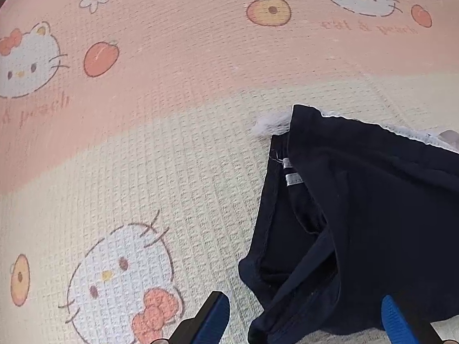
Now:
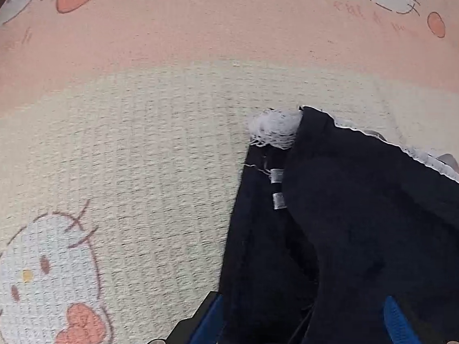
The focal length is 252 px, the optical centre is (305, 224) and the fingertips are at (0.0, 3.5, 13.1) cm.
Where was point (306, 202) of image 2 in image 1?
[311, 184]
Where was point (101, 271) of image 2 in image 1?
[174, 260]
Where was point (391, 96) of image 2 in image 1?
[389, 90]
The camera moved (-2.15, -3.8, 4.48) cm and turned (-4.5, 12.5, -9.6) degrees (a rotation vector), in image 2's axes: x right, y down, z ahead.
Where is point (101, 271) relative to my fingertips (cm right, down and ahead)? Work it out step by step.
Match in image 1: (174, 260)
Lens distortion: too large to triangulate
Depth ~ 12.6 cm
Right of the camera ~ -13.7 cm
Down from the camera ~ 3.2 cm
From the fingertips = (right, down, depth) - fingertips = (-13.7, 3.2, 12.6) - (0.0, 3.5, 13.1) = (-13.7, -0.3, -0.5) cm
Between the fingers? no
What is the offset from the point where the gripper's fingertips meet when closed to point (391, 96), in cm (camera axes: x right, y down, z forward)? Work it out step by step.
Match in image 1: (389, 90)
Lens distortion: too large to triangulate
Depth ~ 25.9 cm
Right of the camera ~ 10.3 cm
Down from the camera ~ -15.3 cm
From the fingertips = (right, down, depth) - fingertips = (10.3, -15.3, 25.9) - (0.0, 3.5, 13.1) = (10.3, -18.8, 12.8) cm
Between the fingers? no
